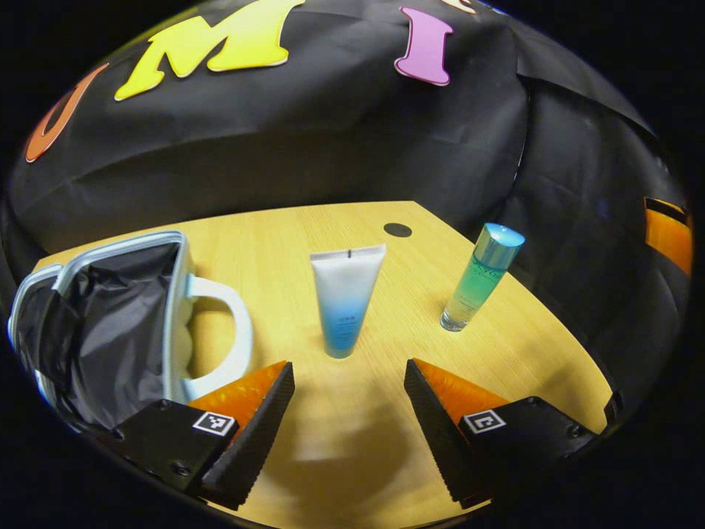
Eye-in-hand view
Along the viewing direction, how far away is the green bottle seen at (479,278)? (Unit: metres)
0.198 meters, roughly.
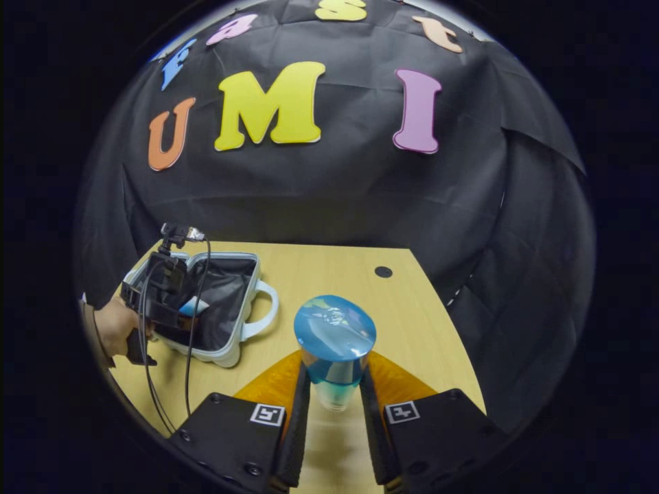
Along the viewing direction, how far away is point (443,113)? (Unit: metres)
0.555 meters, roughly.
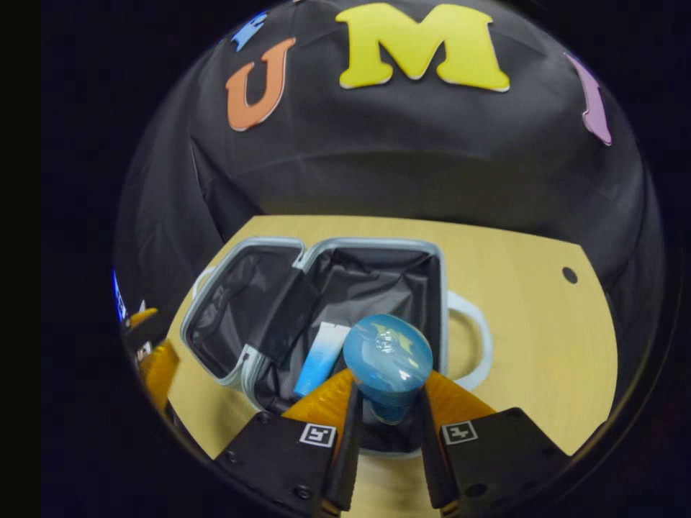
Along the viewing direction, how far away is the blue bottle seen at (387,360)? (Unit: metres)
0.089 meters, roughly.
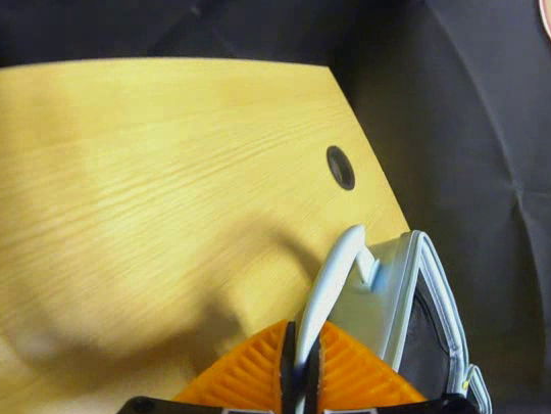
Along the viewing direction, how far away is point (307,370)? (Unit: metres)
0.103 meters, roughly.
